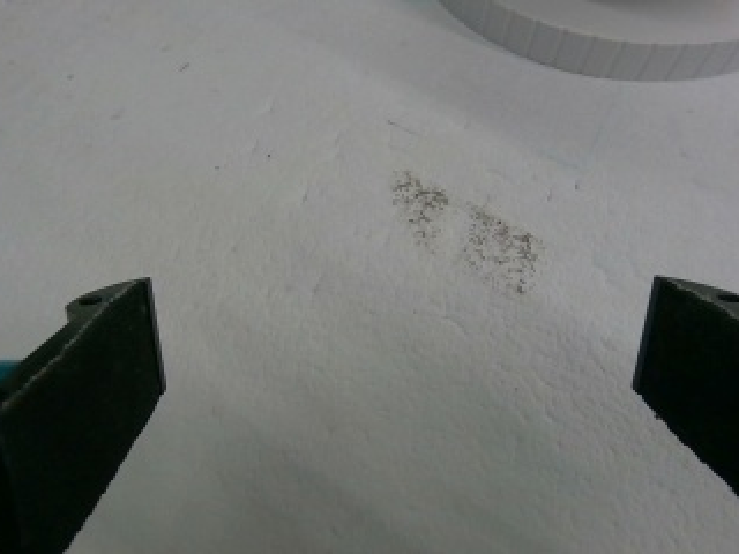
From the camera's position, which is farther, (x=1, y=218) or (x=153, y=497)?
(x=1, y=218)

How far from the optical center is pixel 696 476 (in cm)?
12.3

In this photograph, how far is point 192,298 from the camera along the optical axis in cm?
14.3

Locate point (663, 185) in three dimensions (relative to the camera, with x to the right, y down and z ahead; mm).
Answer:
(94, -29, 165)

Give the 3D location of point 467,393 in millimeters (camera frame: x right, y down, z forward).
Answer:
(25, 30, 132)

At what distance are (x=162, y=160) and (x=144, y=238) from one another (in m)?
0.03

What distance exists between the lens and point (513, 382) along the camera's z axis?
0.13 meters

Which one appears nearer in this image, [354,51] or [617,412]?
[617,412]

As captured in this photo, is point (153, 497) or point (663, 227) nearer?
point (153, 497)

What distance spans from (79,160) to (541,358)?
0.526 ft

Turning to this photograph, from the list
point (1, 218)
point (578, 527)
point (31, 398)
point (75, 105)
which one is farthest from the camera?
point (75, 105)

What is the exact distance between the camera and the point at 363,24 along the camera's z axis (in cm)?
20.2

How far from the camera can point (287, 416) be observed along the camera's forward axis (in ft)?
0.42

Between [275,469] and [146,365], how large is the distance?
5.0 centimetres

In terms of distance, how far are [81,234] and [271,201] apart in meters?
0.06

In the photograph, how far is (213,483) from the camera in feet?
0.39

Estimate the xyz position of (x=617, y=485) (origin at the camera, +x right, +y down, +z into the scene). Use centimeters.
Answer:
(5.9, 5.0, 12.2)

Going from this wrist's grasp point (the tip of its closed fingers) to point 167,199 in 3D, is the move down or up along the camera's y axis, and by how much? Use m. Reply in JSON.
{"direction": "up", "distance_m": 0.031}

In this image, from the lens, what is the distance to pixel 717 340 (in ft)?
0.24

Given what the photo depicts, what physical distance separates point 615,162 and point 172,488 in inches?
6.47

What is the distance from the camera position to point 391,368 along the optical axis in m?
0.13

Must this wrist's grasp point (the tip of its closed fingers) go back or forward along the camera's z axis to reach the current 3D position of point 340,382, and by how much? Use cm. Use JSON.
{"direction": "forward", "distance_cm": 1.9}

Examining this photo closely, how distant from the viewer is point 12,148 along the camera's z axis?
6.63 inches

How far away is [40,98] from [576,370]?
205mm

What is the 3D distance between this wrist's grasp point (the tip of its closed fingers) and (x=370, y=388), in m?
0.03

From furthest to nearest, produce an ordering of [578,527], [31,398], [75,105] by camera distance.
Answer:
[75,105] > [578,527] > [31,398]

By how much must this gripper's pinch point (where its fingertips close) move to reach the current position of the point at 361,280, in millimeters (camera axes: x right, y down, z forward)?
(-5, -5, 34)
